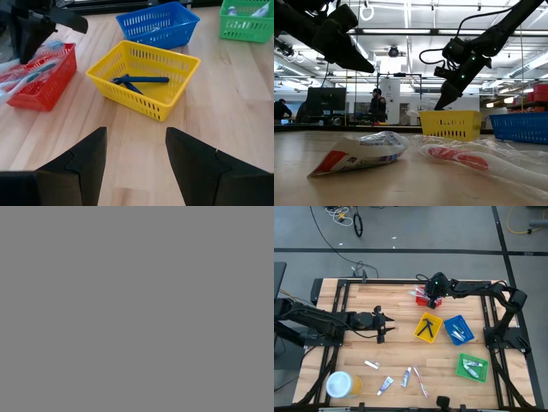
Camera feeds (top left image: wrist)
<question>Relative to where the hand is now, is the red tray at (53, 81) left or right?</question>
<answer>Left.</answer>
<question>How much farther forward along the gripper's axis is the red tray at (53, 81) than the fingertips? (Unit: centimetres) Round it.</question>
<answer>About 22 centimetres.</answer>
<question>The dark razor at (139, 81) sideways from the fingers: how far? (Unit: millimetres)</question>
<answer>22 millimetres right.</answer>
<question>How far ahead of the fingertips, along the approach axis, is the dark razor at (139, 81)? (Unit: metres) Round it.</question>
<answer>About 0.22 metres.</answer>
